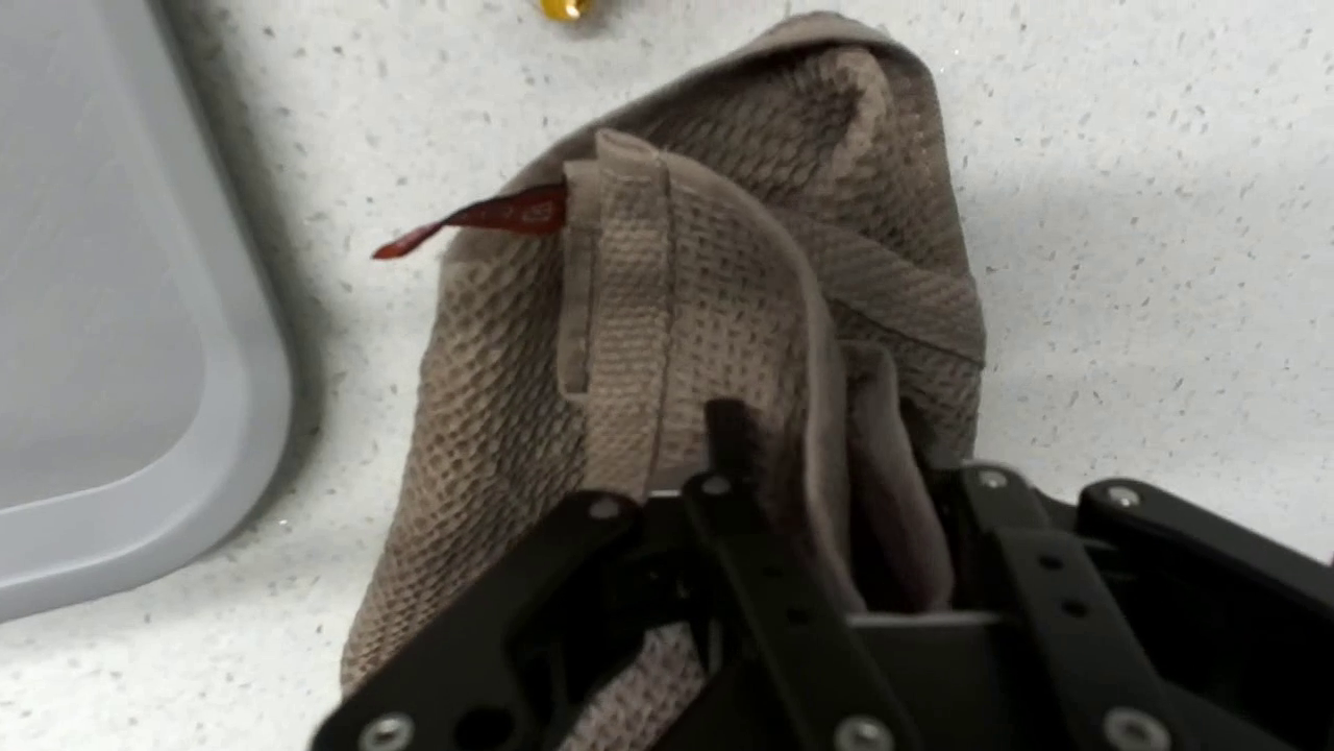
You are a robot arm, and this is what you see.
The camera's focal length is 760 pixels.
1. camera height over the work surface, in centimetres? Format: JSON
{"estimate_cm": 18.4}
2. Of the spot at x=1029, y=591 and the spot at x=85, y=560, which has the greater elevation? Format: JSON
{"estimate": "spot at x=1029, y=591"}
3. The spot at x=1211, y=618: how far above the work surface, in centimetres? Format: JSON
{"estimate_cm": 12.7}
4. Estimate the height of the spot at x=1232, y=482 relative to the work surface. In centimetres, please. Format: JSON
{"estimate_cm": 0.0}
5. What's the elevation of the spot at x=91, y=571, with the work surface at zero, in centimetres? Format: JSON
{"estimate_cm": 1.6}
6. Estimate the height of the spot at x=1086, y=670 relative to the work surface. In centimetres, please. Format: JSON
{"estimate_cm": 14.1}
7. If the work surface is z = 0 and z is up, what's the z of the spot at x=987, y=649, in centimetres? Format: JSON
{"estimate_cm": 13.0}
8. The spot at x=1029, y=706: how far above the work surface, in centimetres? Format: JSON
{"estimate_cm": 13.9}
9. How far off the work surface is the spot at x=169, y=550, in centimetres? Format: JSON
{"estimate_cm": 1.6}
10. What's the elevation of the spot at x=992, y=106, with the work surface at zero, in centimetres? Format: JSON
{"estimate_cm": 0.0}
